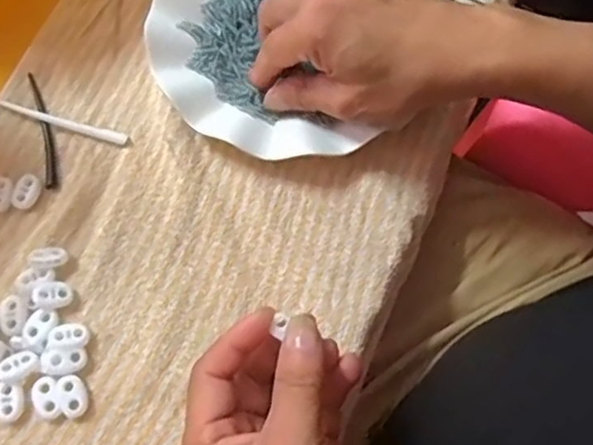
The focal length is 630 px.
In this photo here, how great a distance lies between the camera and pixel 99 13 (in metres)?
0.424

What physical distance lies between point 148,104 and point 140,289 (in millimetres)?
123

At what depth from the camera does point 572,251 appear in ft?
1.425

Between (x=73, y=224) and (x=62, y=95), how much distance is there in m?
0.093

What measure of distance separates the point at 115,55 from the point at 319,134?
15.2cm

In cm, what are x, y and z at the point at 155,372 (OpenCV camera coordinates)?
(-7.8, 8.2, 34.6)

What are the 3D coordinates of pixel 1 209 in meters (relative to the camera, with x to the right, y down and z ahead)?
(-0.179, -0.008, 0.370)

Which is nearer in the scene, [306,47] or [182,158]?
[306,47]

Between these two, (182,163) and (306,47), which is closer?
(306,47)

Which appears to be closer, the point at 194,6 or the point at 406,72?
the point at 406,72

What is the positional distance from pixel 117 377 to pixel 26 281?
0.252ft

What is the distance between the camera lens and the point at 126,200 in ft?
1.253

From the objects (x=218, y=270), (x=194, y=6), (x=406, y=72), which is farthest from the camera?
(x=194, y=6)

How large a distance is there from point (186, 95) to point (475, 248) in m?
0.219

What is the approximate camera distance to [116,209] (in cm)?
37.9

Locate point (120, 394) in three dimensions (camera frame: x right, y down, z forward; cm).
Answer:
(-9.7, 9.4, 34.4)

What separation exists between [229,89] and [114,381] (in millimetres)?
191

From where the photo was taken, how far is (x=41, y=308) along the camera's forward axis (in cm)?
35.1

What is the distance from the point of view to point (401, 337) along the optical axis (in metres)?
0.470

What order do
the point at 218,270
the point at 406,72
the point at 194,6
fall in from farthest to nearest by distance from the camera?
the point at 194,6 > the point at 218,270 > the point at 406,72

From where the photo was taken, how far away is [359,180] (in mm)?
395

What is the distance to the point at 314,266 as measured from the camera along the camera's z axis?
377 millimetres

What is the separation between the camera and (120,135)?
15.39 inches
